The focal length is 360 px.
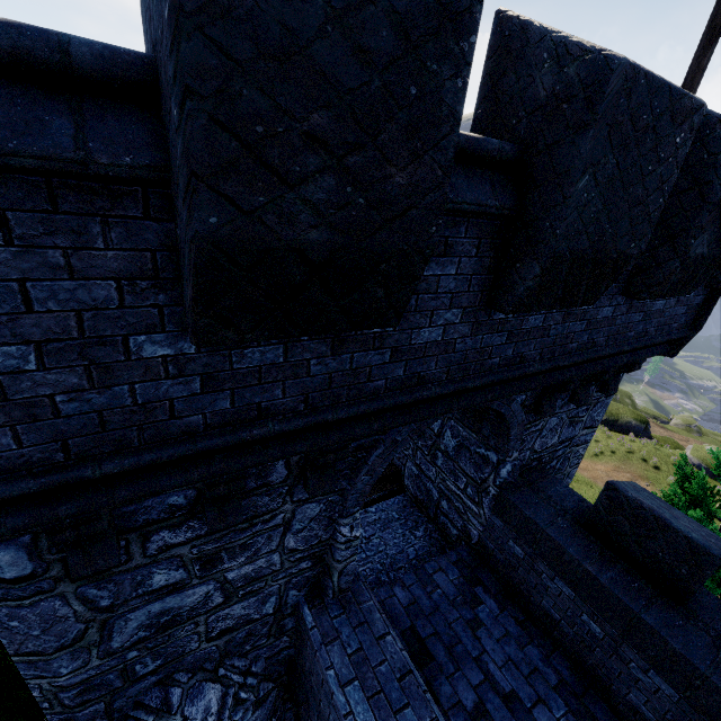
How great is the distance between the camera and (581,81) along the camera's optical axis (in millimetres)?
2447

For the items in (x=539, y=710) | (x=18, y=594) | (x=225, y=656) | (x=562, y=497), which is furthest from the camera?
(x=562, y=497)

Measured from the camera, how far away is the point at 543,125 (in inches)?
106

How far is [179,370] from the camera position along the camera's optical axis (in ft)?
7.29

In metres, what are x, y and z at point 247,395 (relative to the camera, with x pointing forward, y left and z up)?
(2.54, 0.80, -0.25)

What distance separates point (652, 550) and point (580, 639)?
174 centimetres

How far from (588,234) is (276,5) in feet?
8.59

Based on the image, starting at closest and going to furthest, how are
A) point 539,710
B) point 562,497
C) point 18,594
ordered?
point 18,594, point 539,710, point 562,497

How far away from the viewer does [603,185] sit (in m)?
2.66

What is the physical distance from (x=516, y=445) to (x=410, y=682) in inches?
140

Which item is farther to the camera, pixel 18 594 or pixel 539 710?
pixel 539 710

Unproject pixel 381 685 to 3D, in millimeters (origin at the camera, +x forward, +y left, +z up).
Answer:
(4145, -240, -3737)

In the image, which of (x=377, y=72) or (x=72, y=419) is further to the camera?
(x=72, y=419)

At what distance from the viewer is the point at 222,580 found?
3971 millimetres

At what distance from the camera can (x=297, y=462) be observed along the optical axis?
3.76 m

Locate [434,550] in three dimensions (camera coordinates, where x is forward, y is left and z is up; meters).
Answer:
(7.47, -1.53, -3.93)

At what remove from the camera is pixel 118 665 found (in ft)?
12.3

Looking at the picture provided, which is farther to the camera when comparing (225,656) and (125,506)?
(225,656)

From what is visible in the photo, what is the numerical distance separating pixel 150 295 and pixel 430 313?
2.08 metres

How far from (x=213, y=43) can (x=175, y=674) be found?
5929 millimetres

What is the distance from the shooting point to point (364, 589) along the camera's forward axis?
5098 mm

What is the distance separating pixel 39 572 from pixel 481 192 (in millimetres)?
4567

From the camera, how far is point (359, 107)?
5.20 ft
